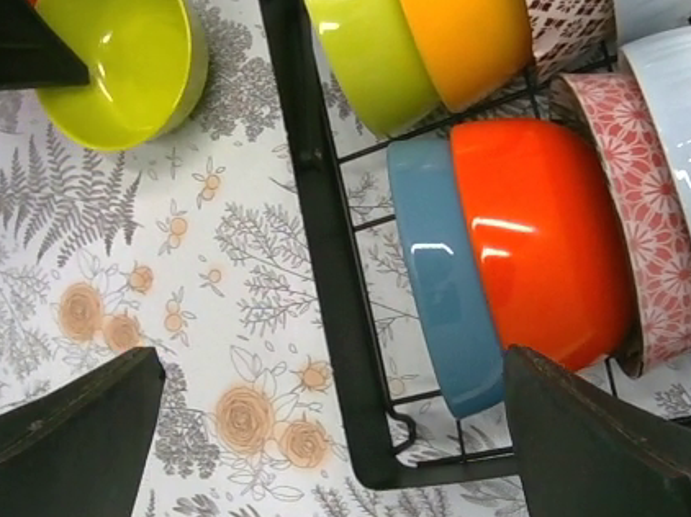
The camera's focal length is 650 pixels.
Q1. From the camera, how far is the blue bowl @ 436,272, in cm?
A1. 21.3 cm from the camera.

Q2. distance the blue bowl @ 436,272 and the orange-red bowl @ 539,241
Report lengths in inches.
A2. My estimate is 1.4 in.

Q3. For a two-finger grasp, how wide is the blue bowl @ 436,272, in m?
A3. Around 0.021 m, I'd say.

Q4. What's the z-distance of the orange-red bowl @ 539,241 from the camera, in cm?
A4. Roughly 20.6 cm from the viewpoint.

